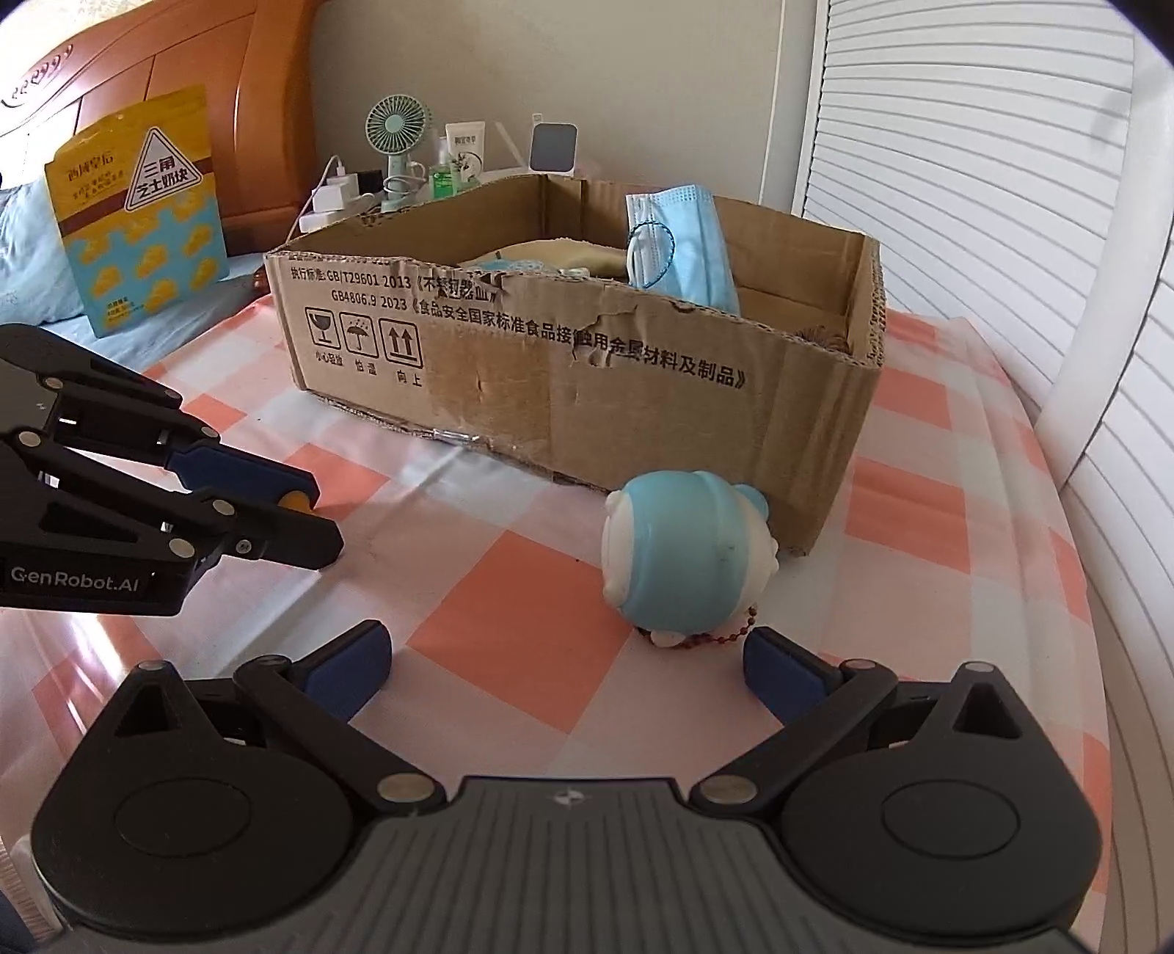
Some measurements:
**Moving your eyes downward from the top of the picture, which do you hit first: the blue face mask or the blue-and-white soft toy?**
the blue face mask

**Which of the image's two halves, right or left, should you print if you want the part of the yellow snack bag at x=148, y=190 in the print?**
left

